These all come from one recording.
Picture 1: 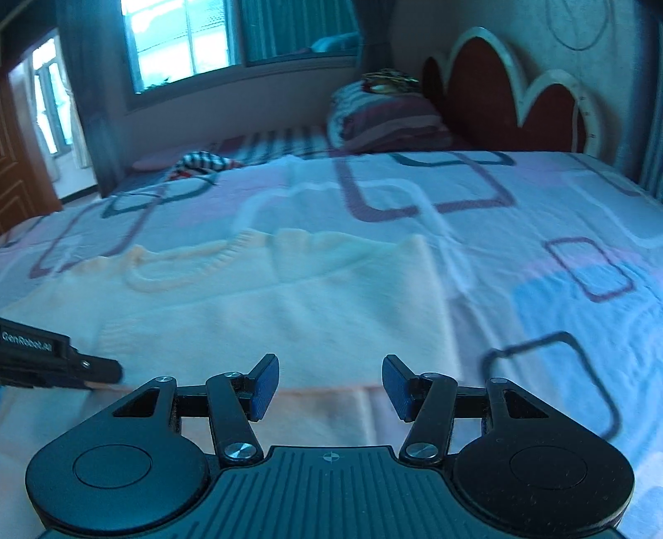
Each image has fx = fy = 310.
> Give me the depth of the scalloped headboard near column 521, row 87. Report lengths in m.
0.81 m.
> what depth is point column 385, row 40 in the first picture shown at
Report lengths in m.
1.45 m.
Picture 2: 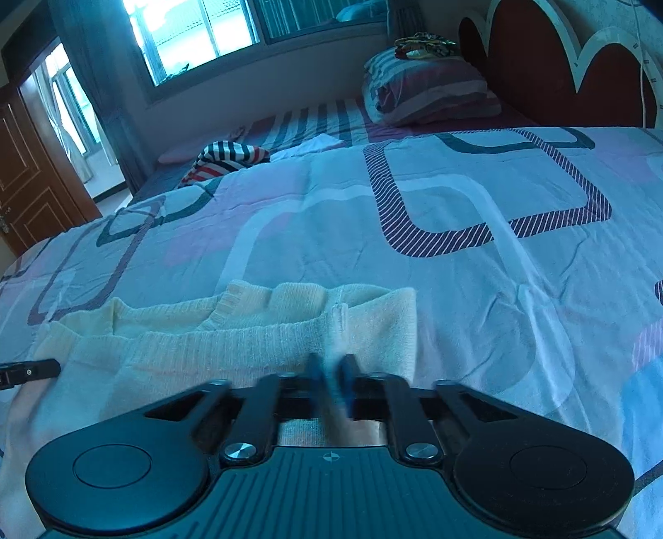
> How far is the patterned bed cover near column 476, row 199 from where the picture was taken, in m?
0.26 m.
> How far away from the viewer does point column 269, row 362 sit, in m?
0.16 m.
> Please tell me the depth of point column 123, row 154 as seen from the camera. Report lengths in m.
1.63 m.
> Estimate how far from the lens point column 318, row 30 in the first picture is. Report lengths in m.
1.68 m.
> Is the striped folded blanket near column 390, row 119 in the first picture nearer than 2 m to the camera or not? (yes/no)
Yes.
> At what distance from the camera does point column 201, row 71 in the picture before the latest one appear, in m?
1.72 m.
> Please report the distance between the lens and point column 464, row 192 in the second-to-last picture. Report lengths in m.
0.40 m.
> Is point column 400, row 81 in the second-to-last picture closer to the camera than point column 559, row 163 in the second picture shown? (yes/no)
No.
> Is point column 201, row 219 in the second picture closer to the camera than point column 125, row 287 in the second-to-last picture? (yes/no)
No.
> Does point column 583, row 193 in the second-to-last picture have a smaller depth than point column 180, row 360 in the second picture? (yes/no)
No.
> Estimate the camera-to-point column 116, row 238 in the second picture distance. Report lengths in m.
0.40 m.
